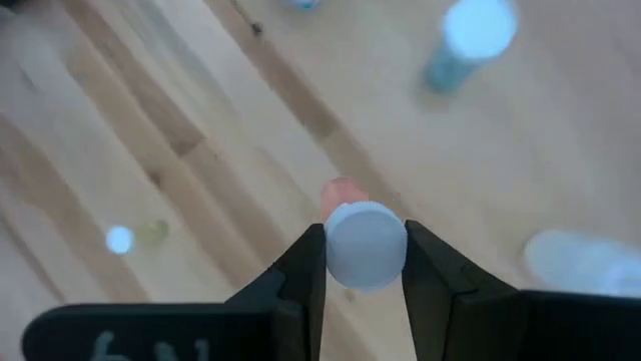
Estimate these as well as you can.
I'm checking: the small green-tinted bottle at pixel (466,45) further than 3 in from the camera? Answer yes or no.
yes
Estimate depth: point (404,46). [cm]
33.6 cm
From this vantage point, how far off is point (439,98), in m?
0.332 m
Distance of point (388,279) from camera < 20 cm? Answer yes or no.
yes
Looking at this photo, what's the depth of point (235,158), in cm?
36.3 cm
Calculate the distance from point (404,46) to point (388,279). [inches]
11.8 in
